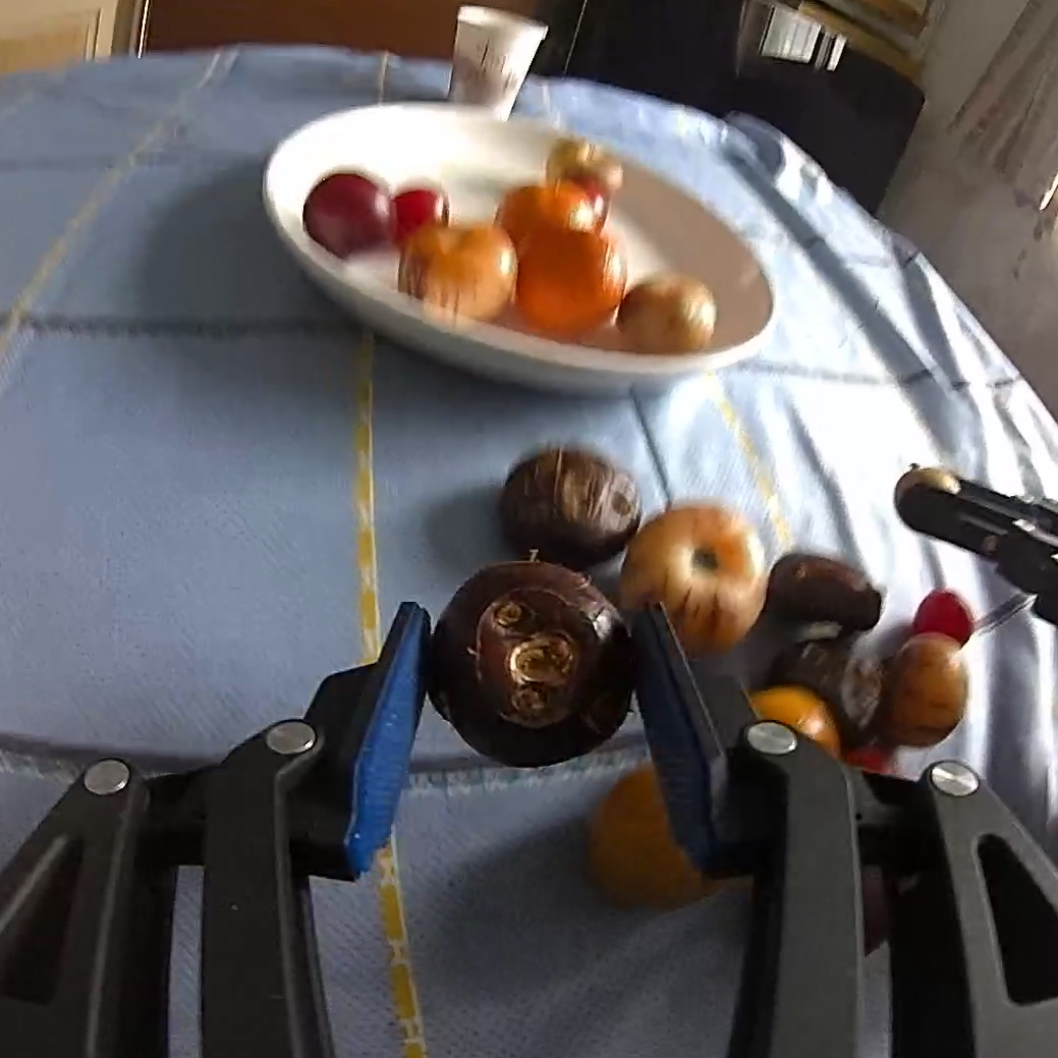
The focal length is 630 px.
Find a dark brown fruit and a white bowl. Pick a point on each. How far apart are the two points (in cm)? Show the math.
Dark brown fruit: at (529, 648), depth: about 10.5 cm
White bowl: at (461, 151), depth: about 35.1 cm
Difference in the image plane: about 23.0 cm
Depth difference = 35.1 - 10.5 = 24.6 cm
Distance = sqrt(difference in the image plane^2 + depth difference^2) = sqrt(23.0^2 + 24.6^2) = 33.7 cm
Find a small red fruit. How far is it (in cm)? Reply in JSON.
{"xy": [942, 611], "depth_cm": 20.5}
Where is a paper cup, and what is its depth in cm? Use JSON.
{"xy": [495, 46], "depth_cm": 40.0}
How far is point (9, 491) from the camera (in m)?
0.150
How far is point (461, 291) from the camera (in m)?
0.218
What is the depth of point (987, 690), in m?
0.203
